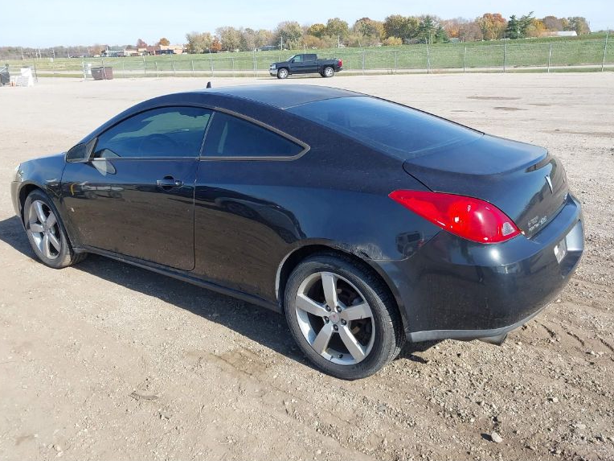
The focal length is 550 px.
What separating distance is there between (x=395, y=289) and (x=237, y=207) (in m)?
1.15

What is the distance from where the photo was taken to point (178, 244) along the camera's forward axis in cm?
389

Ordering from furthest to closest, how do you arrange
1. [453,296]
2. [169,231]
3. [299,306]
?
[169,231] → [299,306] → [453,296]

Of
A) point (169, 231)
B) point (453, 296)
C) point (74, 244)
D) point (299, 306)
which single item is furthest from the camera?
point (74, 244)

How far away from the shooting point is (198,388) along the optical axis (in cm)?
324

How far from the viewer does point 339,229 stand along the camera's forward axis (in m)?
2.95

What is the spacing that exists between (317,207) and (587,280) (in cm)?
247

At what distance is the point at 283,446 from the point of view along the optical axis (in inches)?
108

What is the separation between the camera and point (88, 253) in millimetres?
5208

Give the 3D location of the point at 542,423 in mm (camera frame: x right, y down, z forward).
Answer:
(1183, 970, 2762)

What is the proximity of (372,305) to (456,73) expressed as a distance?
3349 cm

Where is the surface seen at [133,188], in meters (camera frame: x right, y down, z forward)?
(-1.28, -0.31, 4.05)

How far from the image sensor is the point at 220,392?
3186 mm

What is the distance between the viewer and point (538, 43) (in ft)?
196

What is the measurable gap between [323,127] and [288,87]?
1.05 meters

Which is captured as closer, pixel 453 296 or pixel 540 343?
pixel 453 296

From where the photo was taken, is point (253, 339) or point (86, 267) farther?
point (86, 267)

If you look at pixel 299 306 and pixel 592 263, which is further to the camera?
pixel 592 263

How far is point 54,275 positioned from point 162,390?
2.30m

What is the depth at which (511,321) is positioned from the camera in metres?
2.80

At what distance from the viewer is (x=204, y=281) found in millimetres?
3850

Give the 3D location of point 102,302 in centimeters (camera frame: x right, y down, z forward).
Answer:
(-162, 57, 440)

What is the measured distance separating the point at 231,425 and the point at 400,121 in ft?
7.20
